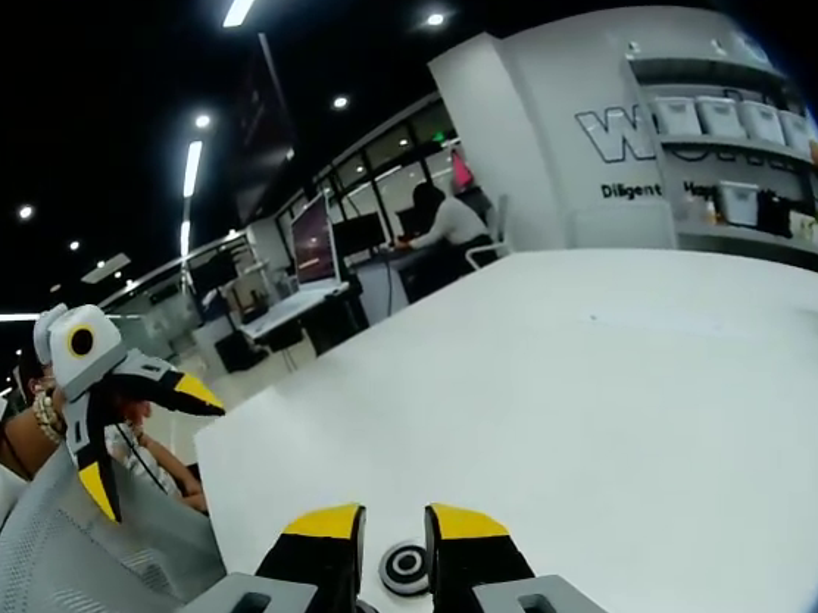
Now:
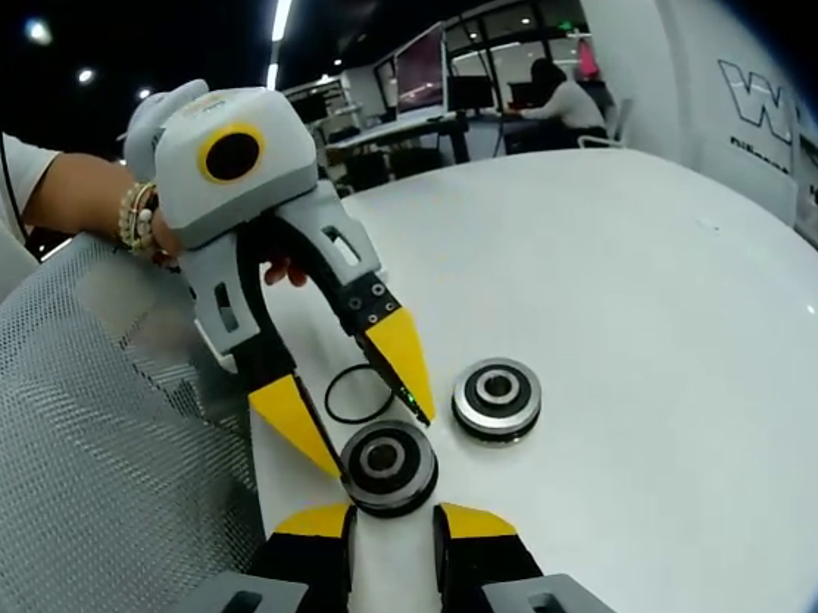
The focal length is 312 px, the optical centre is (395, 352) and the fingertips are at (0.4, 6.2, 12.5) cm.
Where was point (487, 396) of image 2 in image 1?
[401, 570]
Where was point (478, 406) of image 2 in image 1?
[397, 578]
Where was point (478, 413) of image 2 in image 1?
[397, 582]
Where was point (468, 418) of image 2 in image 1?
[392, 585]
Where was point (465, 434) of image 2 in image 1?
[393, 594]
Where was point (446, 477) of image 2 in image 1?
out of view
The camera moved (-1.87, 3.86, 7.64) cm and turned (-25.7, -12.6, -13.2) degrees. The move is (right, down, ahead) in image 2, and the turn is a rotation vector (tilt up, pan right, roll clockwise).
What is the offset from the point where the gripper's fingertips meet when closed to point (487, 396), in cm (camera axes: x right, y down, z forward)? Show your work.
Match in image 1: (401, 570)
Lens distortion: too large to triangulate
Depth by eye ~ 13.3 cm
Right of the camera ~ 4.1 cm
Down from the camera ~ 1.9 cm
Offset = (right, down, depth) - fingertips = (4.1, 1.9, 13.3) - (0.4, 6.2, 12.5) = (3.7, -4.3, 0.8) cm
Between the fingers? no
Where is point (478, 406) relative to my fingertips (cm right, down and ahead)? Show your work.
Match in image 1: (397, 578)
Lens distortion: too large to triangulate
Depth by eye ~ 13.5 cm
Right of the camera = (x - centre x) * depth / focal length = (478 - 395) * 13.5 / 312 = 3.6 cm
Down from the camera = (y - centre y) * depth / focal length = (406 - 352) * 13.5 / 312 = 2.3 cm
Offset = (right, down, depth) - fingertips = (3.6, 2.3, 13.5) - (0.4, 6.2, 12.5) = (3.2, -3.9, 1.0) cm
Between the fingers? no
